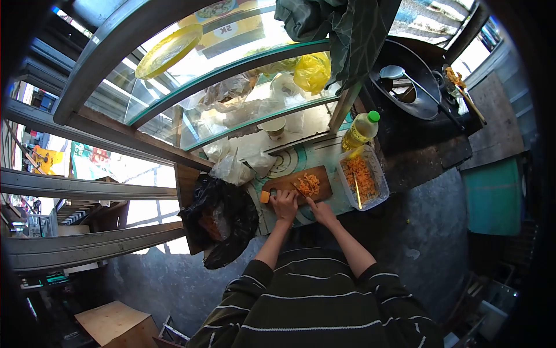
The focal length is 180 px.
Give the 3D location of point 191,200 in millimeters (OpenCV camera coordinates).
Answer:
(-258, 70, 534)

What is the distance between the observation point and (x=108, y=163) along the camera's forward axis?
4.773ft

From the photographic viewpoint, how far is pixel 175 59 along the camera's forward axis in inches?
9.54

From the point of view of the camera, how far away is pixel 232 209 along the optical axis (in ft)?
1.703

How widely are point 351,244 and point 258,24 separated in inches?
25.17

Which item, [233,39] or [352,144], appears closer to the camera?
[233,39]

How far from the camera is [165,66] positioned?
0.788 feet

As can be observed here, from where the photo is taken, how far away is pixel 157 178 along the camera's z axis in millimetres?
1575

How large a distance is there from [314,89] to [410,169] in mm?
502

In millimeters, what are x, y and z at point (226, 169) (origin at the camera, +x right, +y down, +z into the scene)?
(-109, -25, 429)

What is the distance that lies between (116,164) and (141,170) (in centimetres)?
41.5

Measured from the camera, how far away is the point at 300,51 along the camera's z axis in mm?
229

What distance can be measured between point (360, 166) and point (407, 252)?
1.285 m

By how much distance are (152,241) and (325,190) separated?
55.4 cm

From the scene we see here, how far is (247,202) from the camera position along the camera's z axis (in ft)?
2.018

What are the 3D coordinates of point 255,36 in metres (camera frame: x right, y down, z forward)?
(-0.045, -0.409, 0.386)

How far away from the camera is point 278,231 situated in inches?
19.18

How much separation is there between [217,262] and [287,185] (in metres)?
0.342

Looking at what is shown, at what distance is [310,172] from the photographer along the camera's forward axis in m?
0.601
